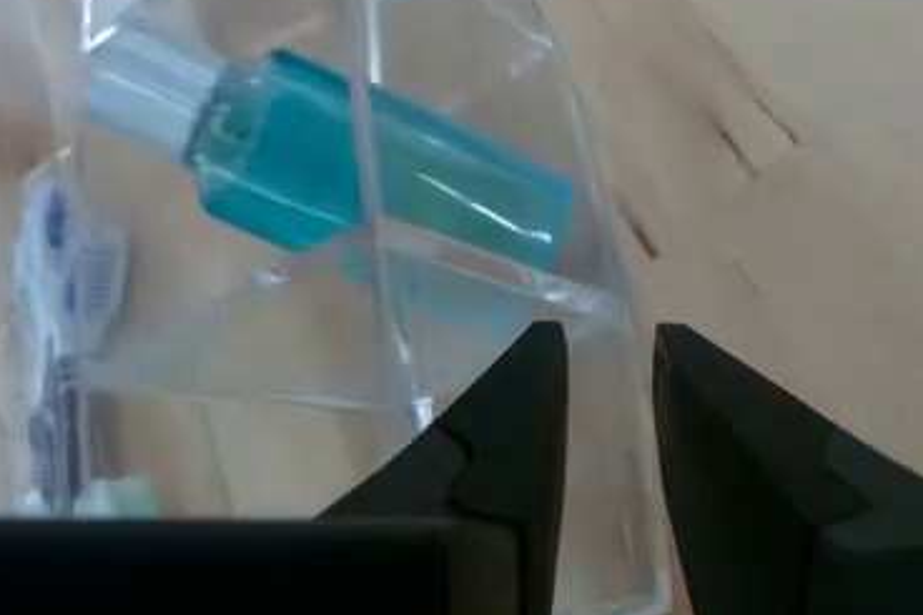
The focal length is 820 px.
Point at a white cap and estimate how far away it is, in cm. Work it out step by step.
Pixel: (156, 74)
Endpoints: (92, 61), (200, 109)
Size in pixels = sqrt((200 - 92)^2 + (109 - 61)^2) = 118 px
Actual size: about 2.1 cm
Depth = focal length * actual size / size in pixels = 820 * 2.1 / 118 = 14.6 cm
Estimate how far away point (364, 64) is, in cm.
23.4
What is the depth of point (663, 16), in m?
0.184
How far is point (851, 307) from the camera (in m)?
0.147
